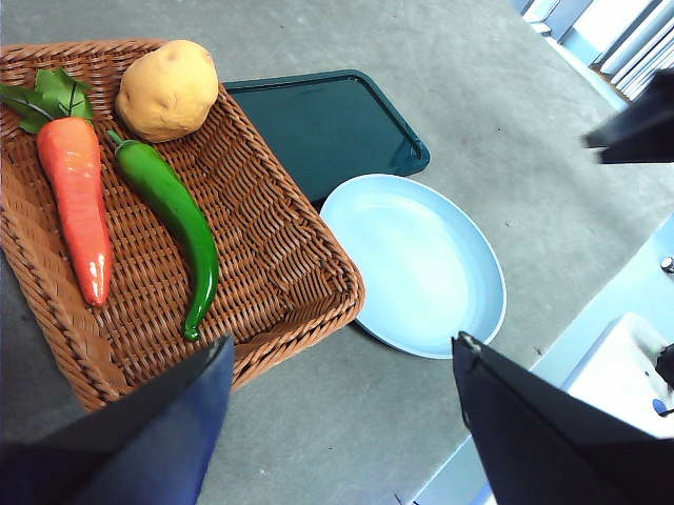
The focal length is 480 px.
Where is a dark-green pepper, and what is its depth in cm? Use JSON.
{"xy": [173, 224], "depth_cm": 35.3}
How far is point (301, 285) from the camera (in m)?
0.38
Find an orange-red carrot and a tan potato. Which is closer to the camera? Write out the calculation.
Orange-red carrot: at (76, 205), depth ≈ 32.3 cm
Tan potato: at (166, 91), depth ≈ 35.9 cm
Depths: 32.3 < 35.9
Closer: orange-red carrot
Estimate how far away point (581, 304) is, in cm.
54.8
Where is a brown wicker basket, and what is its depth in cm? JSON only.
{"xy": [284, 276], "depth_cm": 38.2}
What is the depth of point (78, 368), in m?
0.25
